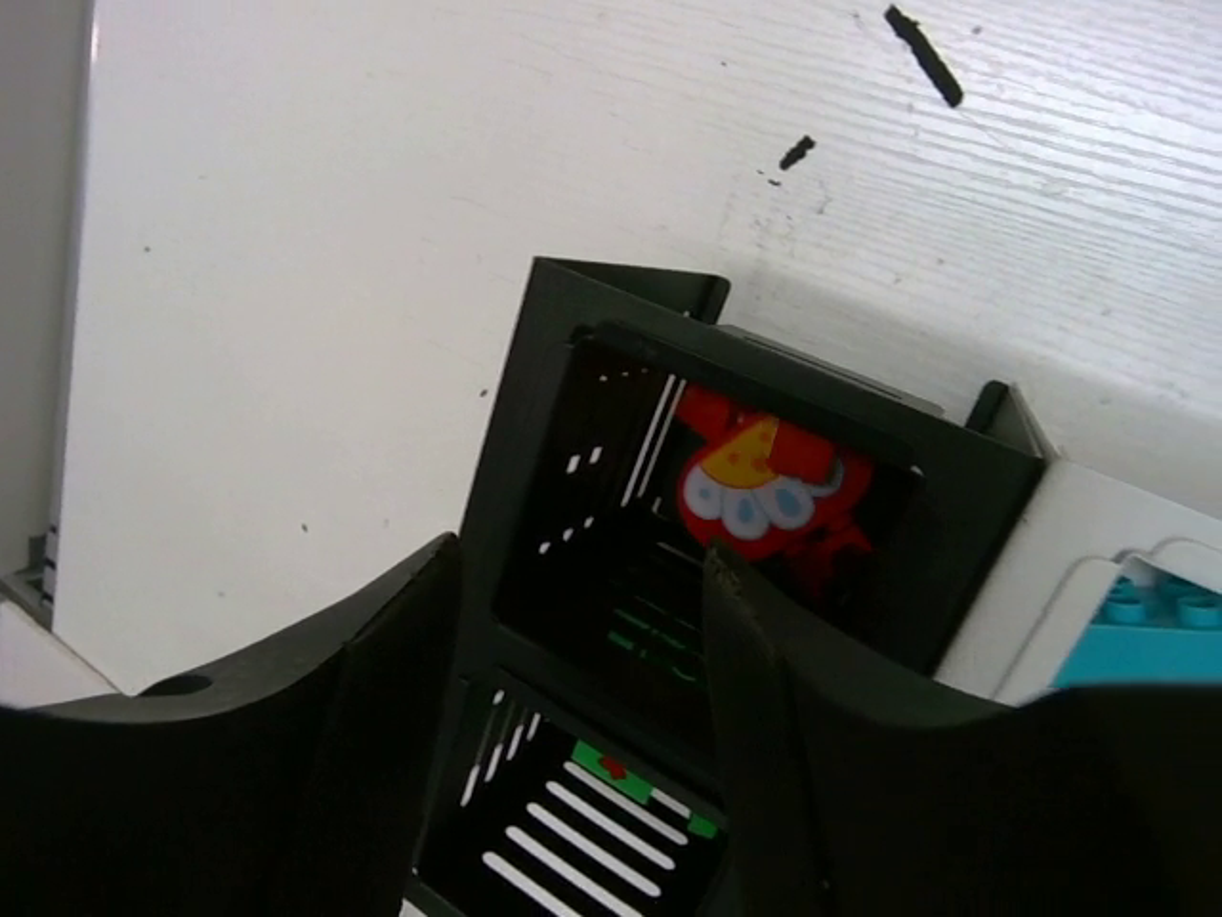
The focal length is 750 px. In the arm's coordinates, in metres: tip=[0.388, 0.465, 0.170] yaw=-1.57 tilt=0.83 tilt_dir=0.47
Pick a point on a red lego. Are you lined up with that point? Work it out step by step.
Red lego: at (764, 488)
Where the gripper would land if lowered vertically: (716, 482)
Gap right in the image: about 0.015 m
Gap up in the image: about 0.000 m
Image right, in the arm's axes = (cos(yaw), sin(yaw)) = (cos(-1.57), sin(-1.57)) = (0.001, -1.000)
Image up, in the arm's axes = (-sin(yaw), cos(yaw)) = (1.000, 0.001)
Move = gap right * image right + gap up * image up = 0.015 * (0.001, -1.000) + 0.000 * (1.000, 0.001) = (0.000, -0.015) m
Target = tip + move = (0.388, 0.465) + (0.000, -0.015) = (0.388, 0.450) m
Distance to move = sqrt(0.000^2 + (-0.015)^2) = 0.015 m
Lined up (within 0.02 m)? 0.015 < 0.02, so yes
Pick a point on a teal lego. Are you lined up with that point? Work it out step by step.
Teal lego: at (1146, 640)
Where the gripper would land if lowered vertically: (716, 482)
Gap right in the image: about 0.113 m
Gap up in the image: about -0.033 m
Image right, in the arm's axes = (cos(yaw), sin(yaw)) = (cos(-1.57), sin(-1.57)) = (0.001, -1.000)
Image up, in the arm's axes = (-sin(yaw), cos(yaw)) = (1.000, 0.001)
Move = gap right * image right + gap up * image up = 0.113 * (0.001, -1.000) + (-0.033) * (1.000, 0.001) = (-0.033, -0.113) m
Target = tip + move = (0.388, 0.465) + (-0.033, -0.113) = (0.355, 0.352) m
Distance to move = sqrt((-0.033)^2 + (-0.113)^2) = 0.118 m
Lined up (within 0.02 m)? 0.118 >= 0.02, so no
